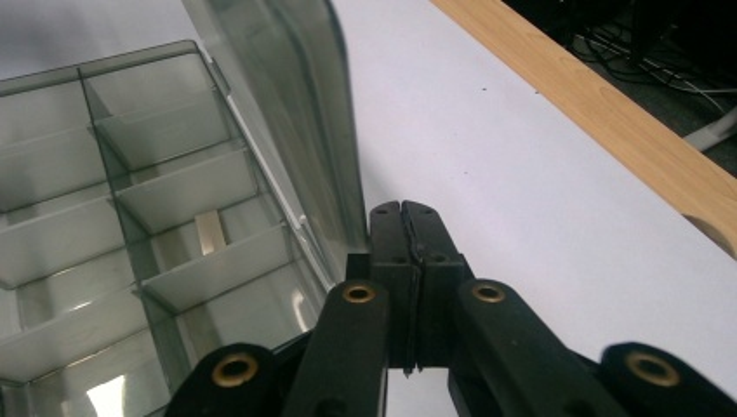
Does pixel (675, 164) appear closer to the camera than pixel (694, 59) in this picture? Write 1 for yes and 0 for no.
1
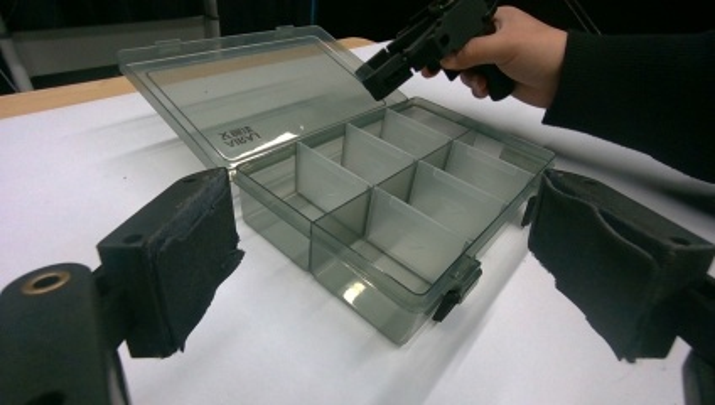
Does pixel (486, 184) appear closer to the camera than pixel (446, 307) in this picture? Write 1 for yes and 0 for no.
0
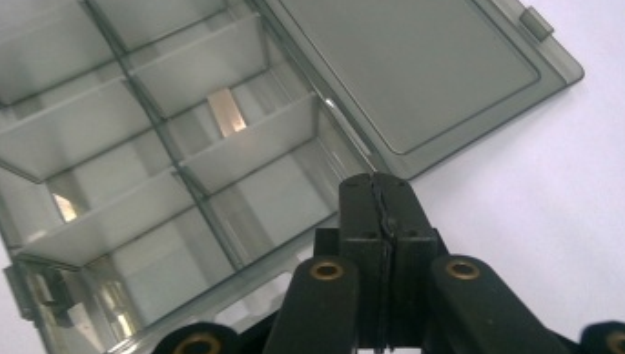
Does pixel (584, 256) appear closer to the camera than pixel (447, 351) in this picture? Write 1 for yes and 0 for no.
0
